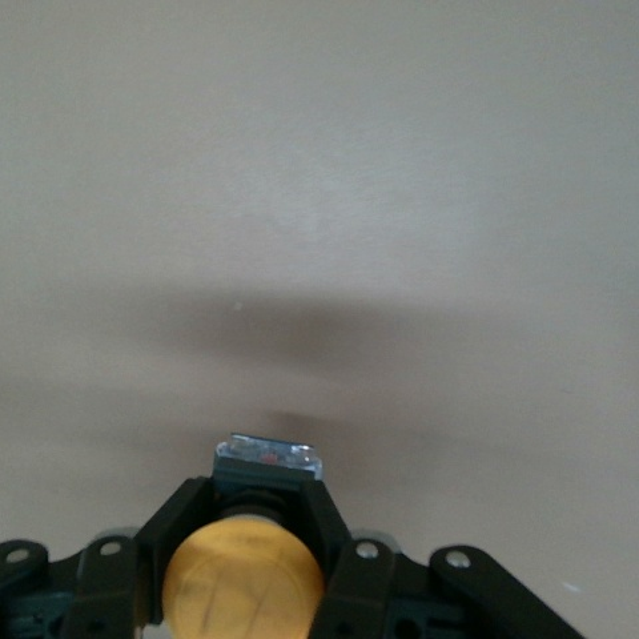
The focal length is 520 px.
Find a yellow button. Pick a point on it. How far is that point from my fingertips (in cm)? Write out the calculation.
Where the fingertips would meet: at (257, 509), depth ~ 16.4 cm
Yellow button: at (241, 579), depth ~ 11.5 cm
Forward = object depth - fingertip depth = 11.5 - 16.4 = -4.9 cm
Right of the fingertips ~ 0.0 cm
Down from the fingertips ~ -0.2 cm
Total distance = sqrt(forward**2 + right**2 + down**2) = sqrt((-4.9)**2 + 0.0**2 + (-0.2)**2) = 4.9 cm
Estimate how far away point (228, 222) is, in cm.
25.2
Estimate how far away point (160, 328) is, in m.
0.26
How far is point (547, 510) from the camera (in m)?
0.26
